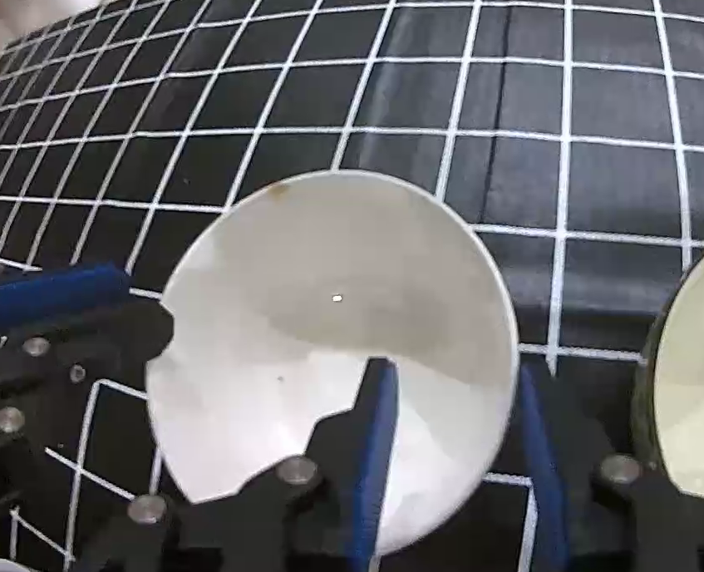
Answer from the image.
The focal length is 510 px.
How much further from the lens than the point at (540, 25) is the point at (221, 53) (centimetres)?

6.8

How much further from the lens than the point at (277, 338) is the point at (56, 190) (centimetres)?

11.4

How much further from the lens than the point at (605, 287) is the point at (189, 221) (centimetres)?

7.5

How much distance lies between the point at (221, 53) and the point at (95, 532), point to point (centimetres)?

27.9

Are the camera and the point at (95, 532) separated by more than 9cm? Answer yes or no.

yes

